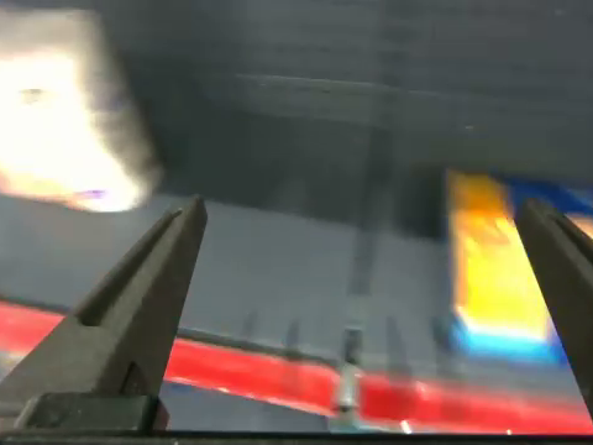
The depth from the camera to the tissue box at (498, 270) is 0.280 m.
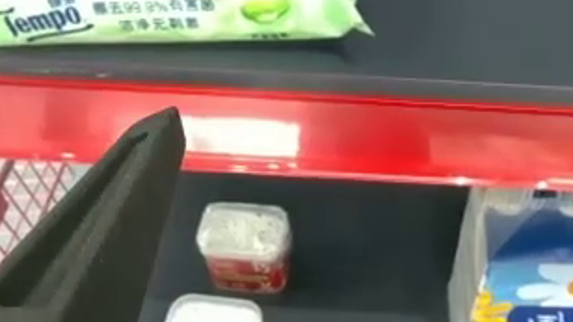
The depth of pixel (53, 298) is 0.081 m.
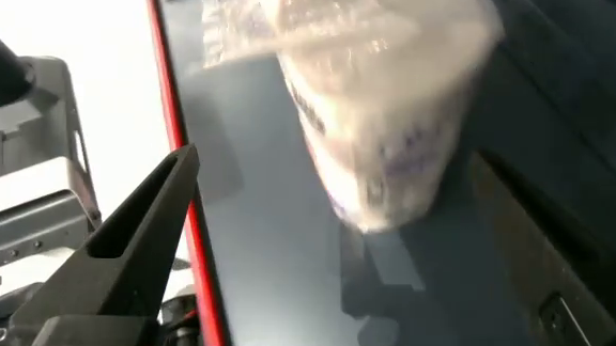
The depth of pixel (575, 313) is 0.070 m.
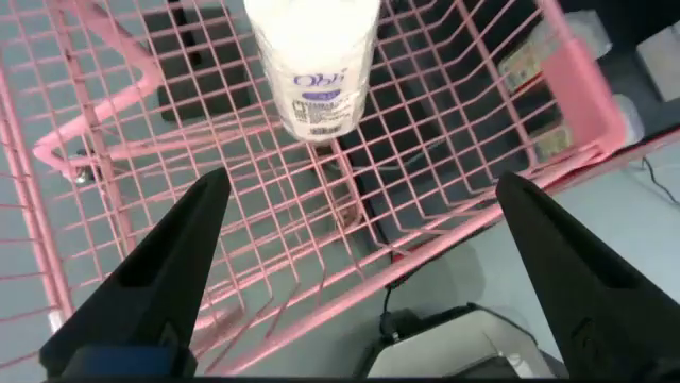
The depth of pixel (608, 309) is 0.072 m.
